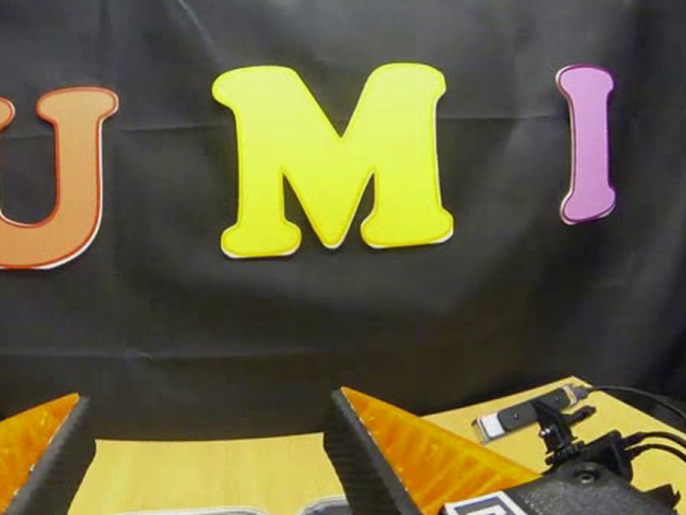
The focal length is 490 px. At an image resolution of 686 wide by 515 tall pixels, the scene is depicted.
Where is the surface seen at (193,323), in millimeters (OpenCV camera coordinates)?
(-202, 107, 633)

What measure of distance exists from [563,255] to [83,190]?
0.780 meters

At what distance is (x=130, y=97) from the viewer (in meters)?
0.561

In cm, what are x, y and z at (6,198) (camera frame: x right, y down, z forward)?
(-46.4, -8.4, 54.0)

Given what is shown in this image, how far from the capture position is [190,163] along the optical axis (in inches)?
23.45

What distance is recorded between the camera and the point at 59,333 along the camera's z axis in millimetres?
590

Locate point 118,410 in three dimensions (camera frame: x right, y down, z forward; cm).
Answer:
(-32.0, 27.5, 63.2)

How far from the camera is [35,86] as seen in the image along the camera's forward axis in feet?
1.708

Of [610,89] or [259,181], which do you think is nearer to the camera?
[259,181]

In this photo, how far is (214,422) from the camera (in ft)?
2.211

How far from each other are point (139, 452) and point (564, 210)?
0.814 metres

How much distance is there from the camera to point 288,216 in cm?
64.1

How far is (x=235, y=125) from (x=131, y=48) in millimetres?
195

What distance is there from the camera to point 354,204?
0.656 m

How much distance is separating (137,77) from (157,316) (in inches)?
14.99

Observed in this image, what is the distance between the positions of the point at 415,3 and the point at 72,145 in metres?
0.571

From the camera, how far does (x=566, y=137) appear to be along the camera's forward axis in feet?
2.453

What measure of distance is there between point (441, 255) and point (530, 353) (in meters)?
0.298

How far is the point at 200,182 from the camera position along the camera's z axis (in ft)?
1.979

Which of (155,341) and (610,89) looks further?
(610,89)
